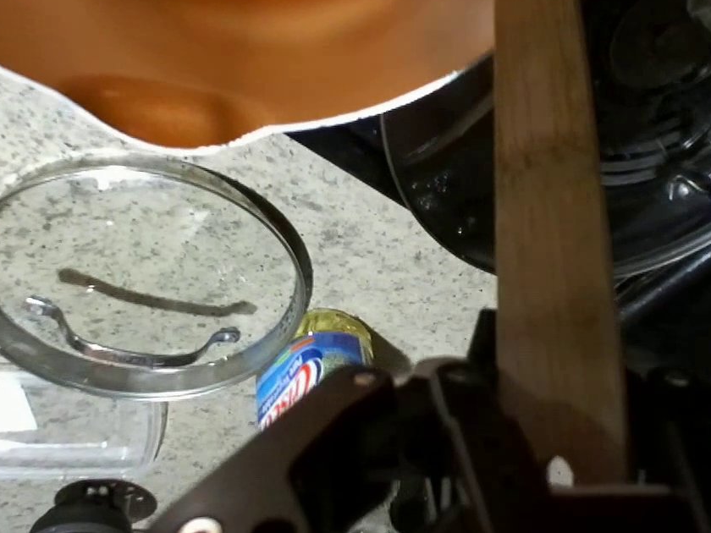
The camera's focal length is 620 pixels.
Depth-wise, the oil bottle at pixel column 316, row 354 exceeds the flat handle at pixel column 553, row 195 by 33 cm.
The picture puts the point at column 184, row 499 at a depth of 9 cm.
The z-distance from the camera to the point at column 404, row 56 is 19 cm.
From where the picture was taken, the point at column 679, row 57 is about 33 cm away.
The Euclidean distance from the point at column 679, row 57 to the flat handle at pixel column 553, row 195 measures 25 cm.
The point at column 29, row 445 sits 58 cm from the camera.
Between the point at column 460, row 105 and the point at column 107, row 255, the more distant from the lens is the point at column 107, row 255.
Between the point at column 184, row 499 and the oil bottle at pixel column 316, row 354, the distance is 38 cm.
